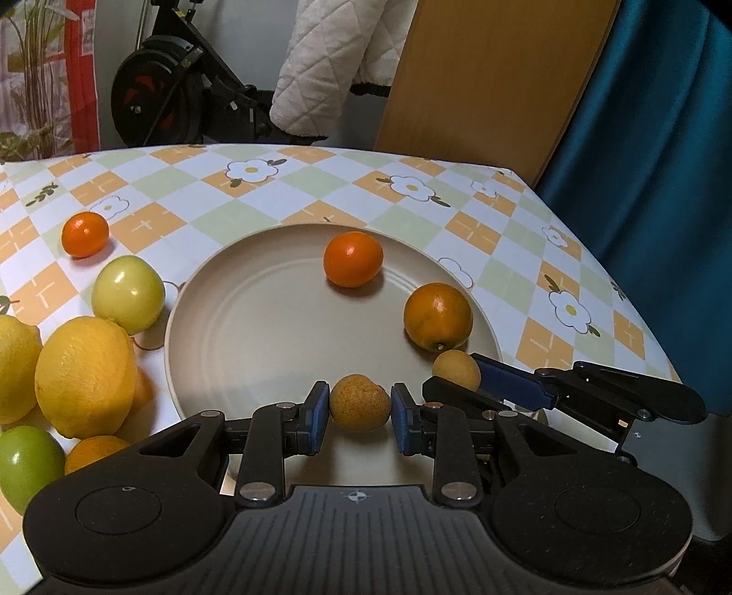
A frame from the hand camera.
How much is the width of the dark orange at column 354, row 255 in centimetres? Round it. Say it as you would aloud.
Four centimetres.

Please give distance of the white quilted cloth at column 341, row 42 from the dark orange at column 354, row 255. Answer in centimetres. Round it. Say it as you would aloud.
Fifty-nine centimetres.

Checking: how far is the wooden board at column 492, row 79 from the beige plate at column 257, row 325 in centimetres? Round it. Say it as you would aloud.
Fifty-three centimetres.

